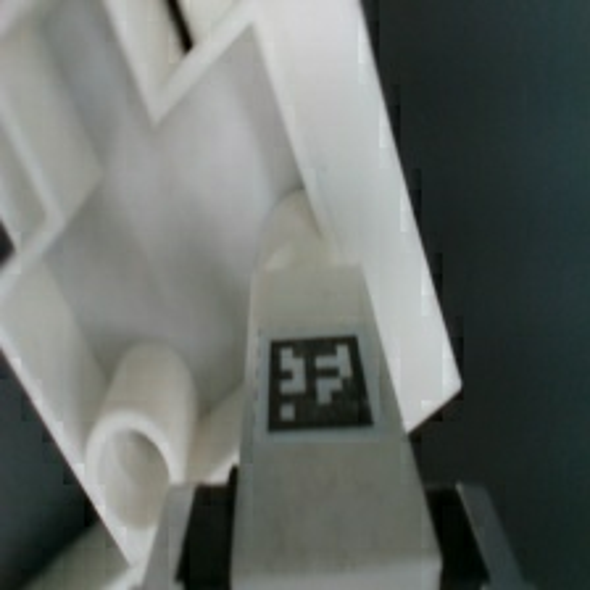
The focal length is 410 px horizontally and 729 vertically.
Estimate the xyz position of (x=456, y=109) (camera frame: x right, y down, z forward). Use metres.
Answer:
(0.054, -0.035, 0.142)

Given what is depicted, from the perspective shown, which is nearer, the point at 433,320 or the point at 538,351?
the point at 433,320

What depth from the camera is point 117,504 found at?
0.154m

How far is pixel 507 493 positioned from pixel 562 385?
3.6 cm

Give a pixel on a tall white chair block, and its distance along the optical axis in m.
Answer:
(317, 396), 0.078 m

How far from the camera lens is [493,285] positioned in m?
0.159

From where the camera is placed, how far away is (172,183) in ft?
0.485

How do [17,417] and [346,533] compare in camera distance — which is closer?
[346,533]

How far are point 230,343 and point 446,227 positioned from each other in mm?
86

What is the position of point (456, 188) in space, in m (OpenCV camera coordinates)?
(0.056, -0.020, 0.149)

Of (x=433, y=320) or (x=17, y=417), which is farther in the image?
(x=17, y=417)

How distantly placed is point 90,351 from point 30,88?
0.062 meters

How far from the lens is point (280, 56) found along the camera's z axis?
111 millimetres

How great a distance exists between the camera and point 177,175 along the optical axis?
0.147m

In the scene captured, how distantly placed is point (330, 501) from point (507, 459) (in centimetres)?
14.4

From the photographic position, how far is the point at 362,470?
6.8cm

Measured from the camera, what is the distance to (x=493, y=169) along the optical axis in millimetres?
147

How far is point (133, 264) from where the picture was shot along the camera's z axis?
6.14 inches
